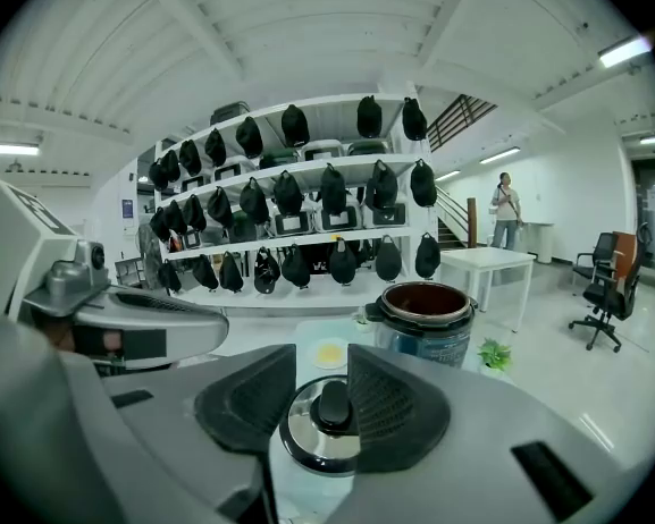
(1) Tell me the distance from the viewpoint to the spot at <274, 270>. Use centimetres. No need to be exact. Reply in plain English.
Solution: From the viewpoint of this photo, the spot at <274, 270> is 100 centimetres away.
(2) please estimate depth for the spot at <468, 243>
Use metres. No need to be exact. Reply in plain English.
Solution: Seen from the camera, the spot at <468, 243> lies at a depth of 3.41 metres.
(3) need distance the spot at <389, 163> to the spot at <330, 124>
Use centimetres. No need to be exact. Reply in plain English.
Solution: The Euclidean distance from the spot at <389, 163> to the spot at <330, 124> measures 62 centimetres.
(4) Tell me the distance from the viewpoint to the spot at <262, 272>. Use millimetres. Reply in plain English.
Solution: Measured from the camera, the spot at <262, 272> is 1031 millimetres away.
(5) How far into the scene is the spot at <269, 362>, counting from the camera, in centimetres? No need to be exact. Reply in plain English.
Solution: The camera is separated from the spot at <269, 362> by 8 centimetres.
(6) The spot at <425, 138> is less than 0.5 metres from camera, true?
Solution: No
